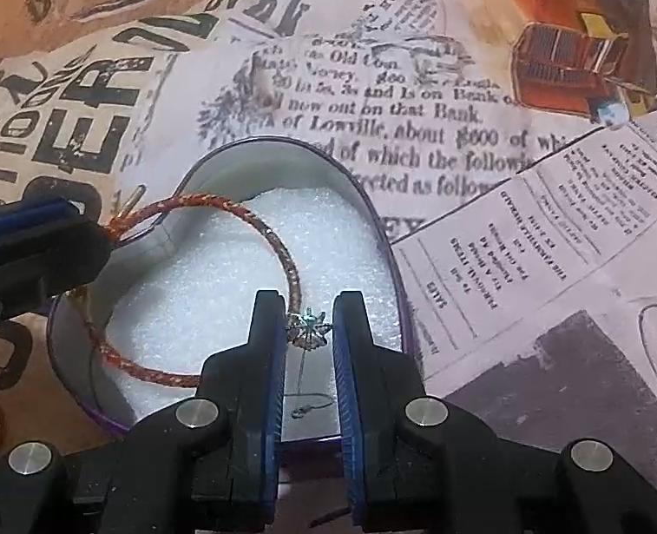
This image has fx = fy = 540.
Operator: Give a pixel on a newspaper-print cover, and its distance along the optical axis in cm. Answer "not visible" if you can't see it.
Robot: (489, 211), 17.4cm
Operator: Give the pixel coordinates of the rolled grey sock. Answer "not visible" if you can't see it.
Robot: not visible
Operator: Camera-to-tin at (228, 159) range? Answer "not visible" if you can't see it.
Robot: It's 15.9cm away.
